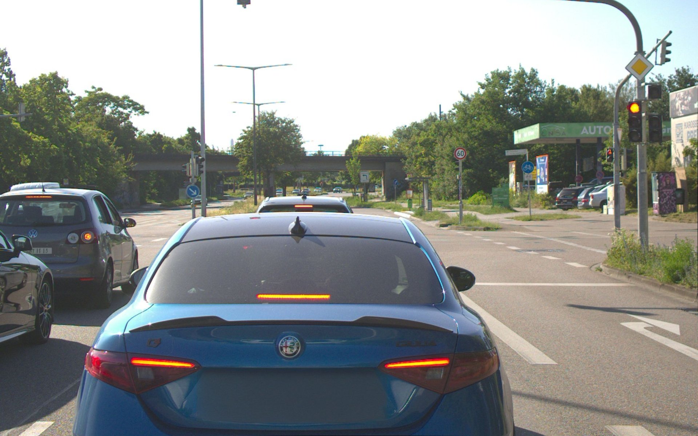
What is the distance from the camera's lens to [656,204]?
62476 mm

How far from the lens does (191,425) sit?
4594 mm

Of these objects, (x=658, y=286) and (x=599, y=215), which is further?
(x=599, y=215)

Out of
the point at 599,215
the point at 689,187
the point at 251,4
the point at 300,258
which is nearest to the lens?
the point at 300,258

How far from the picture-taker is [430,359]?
15.2ft

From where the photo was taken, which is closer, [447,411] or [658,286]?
[447,411]

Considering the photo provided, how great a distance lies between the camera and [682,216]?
54083 mm

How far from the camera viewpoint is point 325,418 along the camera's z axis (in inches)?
182

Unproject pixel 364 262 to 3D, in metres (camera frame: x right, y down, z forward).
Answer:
(0.07, 0.20, 5.16)

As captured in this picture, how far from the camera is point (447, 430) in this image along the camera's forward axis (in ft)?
15.1

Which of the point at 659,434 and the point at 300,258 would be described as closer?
the point at 300,258

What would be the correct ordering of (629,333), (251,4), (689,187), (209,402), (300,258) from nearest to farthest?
(209,402) < (300,258) < (629,333) < (251,4) < (689,187)

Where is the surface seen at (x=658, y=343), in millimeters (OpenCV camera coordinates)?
(3302, 1366, 13187)

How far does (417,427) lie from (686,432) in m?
4.03

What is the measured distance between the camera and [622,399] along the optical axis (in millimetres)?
9498

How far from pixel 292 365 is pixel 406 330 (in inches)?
19.0

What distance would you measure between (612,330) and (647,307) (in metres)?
3.16

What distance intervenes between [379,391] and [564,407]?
185 inches

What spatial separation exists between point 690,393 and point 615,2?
16.1m

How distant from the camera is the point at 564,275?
23551 mm

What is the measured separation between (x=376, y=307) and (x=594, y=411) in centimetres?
454

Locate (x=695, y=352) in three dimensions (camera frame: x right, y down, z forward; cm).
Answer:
(348, 138, 1244)

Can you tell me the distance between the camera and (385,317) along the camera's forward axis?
491 cm
